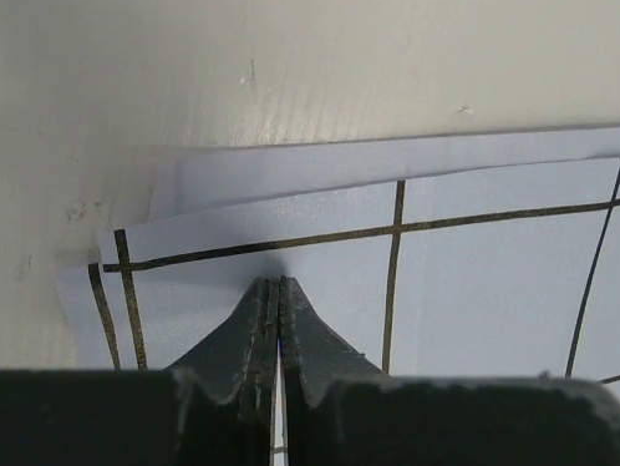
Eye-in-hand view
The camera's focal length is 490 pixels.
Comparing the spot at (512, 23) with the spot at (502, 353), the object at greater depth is the spot at (502, 353).
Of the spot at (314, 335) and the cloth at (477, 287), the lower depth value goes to the spot at (314, 335).
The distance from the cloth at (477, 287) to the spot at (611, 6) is 9.9 cm.
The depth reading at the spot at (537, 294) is 19.2 cm.
